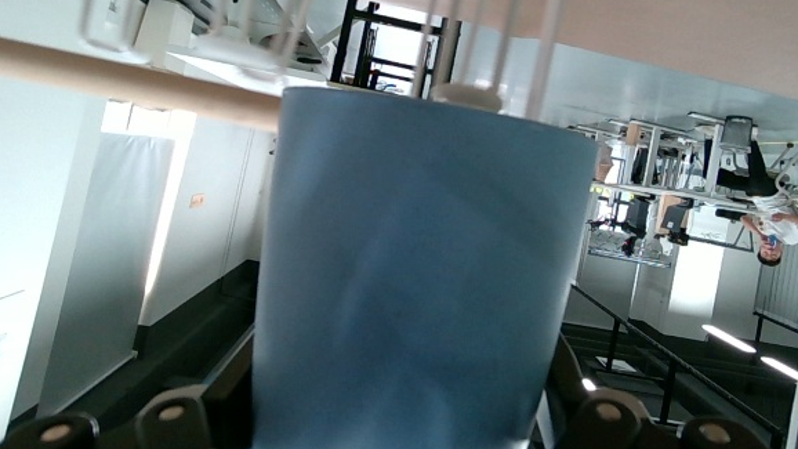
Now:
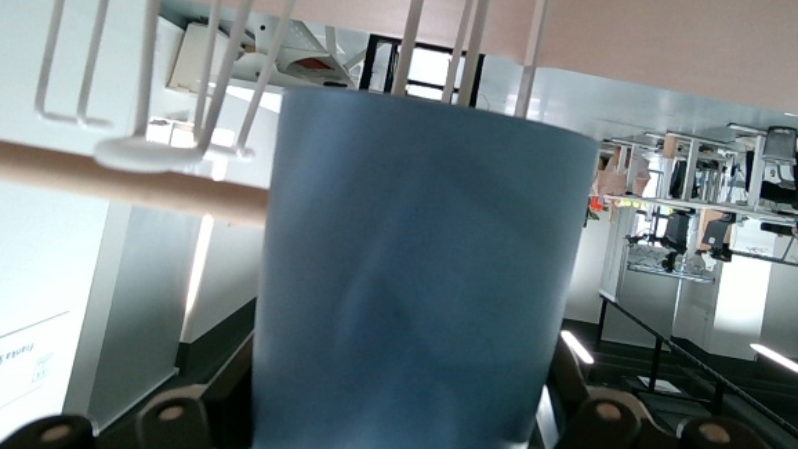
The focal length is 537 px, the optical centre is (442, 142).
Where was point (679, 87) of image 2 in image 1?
[656, 61]
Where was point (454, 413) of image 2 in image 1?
moved
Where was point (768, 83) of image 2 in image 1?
[739, 57]
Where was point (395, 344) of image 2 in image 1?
moved
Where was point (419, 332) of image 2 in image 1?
moved
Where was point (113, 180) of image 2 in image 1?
[175, 91]
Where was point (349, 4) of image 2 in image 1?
out of view
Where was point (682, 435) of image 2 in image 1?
on the gripper
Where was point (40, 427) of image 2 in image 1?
on the gripper
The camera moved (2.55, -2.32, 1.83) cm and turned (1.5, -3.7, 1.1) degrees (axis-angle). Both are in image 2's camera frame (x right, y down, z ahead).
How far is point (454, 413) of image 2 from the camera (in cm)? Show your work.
Match in image 1: it moved, so can't triangulate
Depth ≈ 10.4 cm
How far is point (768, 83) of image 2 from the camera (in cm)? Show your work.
Match in image 1: (739, 57)
Lens distortion: small
With the camera's turn undone = (739, 57) rotated by (-1.5, 3.7, -1.1) degrees = (783, 62)
Parallax in y = 62 − 83 = -21 px
Pixels from centre = 62 − 142 = -80 px
Depth = (focal length × move down − pixels from centre × move ahead) / parallax = (537 × (-2.32) − (-80) × 1.83) / (-21) = (-1245.84 − (-146.4)) / (-21) = -1099.44 / (-21) = 52.4 cm
